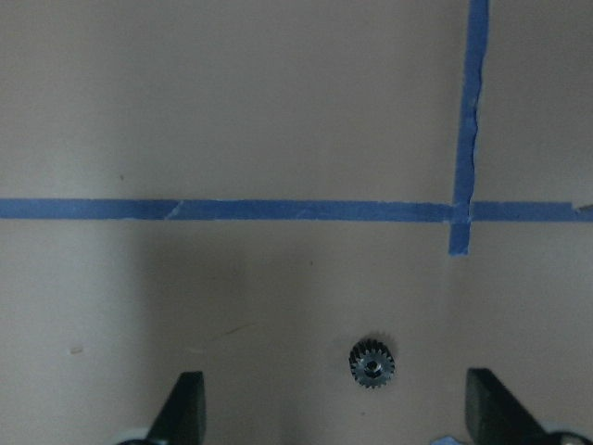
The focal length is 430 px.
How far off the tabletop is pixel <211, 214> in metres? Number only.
0.000
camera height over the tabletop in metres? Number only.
0.207
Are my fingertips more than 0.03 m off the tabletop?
Yes
